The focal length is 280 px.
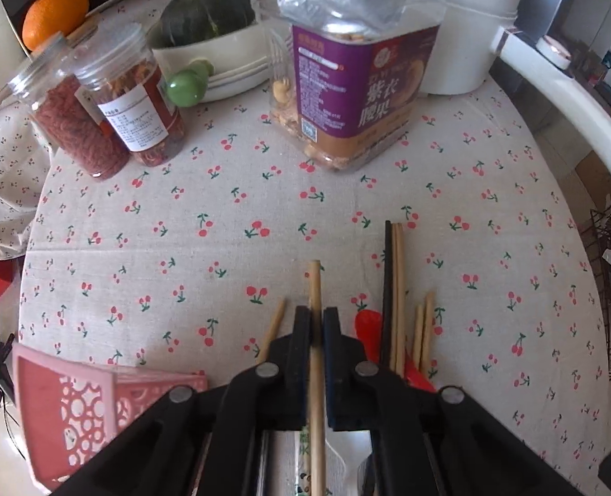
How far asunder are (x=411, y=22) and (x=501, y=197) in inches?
6.50

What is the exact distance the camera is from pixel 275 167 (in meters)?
0.208

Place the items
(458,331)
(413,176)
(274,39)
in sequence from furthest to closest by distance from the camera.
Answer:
(413,176)
(458,331)
(274,39)

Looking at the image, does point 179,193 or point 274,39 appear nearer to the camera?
point 274,39

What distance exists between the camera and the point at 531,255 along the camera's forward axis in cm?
17.5

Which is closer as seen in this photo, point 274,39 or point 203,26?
point 274,39

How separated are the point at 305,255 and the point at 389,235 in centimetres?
5.8

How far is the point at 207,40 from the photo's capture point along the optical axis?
164mm

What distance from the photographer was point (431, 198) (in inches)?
7.71

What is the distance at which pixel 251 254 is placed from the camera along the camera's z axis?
0.606 ft

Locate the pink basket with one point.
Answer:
[74,397]

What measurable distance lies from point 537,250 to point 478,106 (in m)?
0.169

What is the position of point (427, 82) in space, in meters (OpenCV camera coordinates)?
(0.111, -0.153, 0.206)

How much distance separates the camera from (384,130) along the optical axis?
18.4 cm

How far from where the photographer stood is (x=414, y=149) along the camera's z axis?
212 mm

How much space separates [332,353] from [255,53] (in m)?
0.230

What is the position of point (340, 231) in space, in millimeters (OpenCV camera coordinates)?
(24, -11, 189)

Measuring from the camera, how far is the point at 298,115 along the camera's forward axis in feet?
0.615
